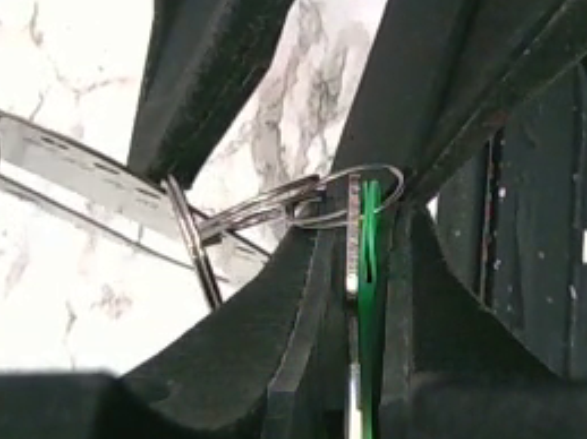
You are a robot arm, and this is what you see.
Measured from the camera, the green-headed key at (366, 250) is 12.7 centimetres away.
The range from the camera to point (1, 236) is 39.7 centimetres.
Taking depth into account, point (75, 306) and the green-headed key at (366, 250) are 29.1 centimetres apart.
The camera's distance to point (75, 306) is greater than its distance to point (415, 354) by 31.4 centimetres.
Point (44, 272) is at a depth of 39.8 centimetres.
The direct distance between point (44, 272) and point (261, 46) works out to 29.1 centimetres.
